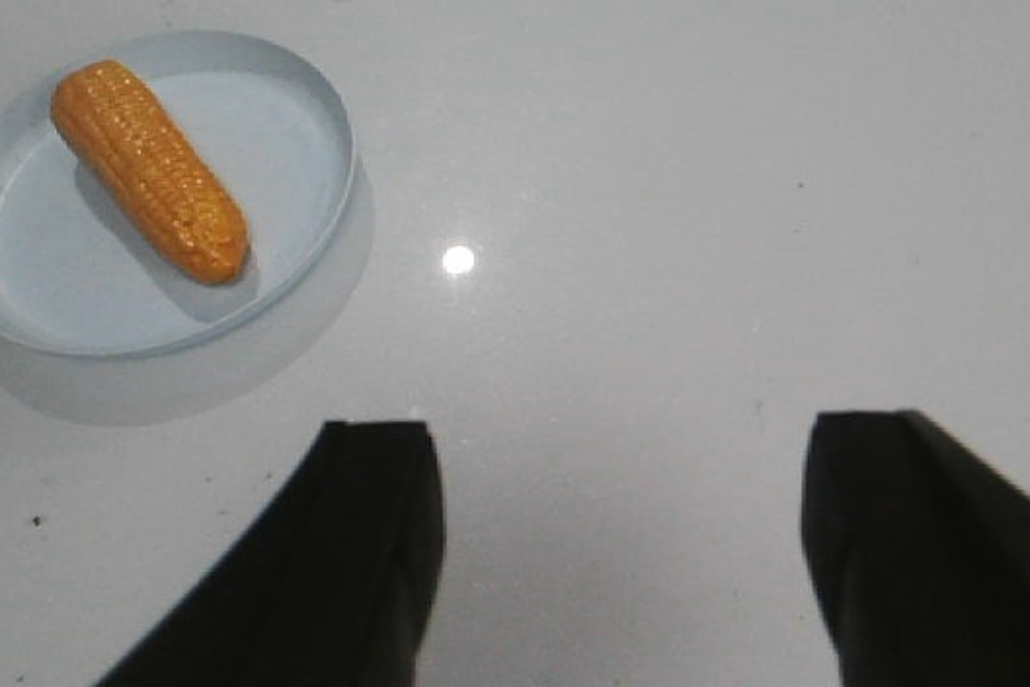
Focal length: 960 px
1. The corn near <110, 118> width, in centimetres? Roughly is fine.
Approximately 4 cm.
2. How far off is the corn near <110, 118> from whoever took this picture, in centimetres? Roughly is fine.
That's 43 cm.
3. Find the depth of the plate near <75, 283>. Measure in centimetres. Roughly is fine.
43 cm or so.
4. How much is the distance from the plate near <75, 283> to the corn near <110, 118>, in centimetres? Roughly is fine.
About 8 cm, straight-line.
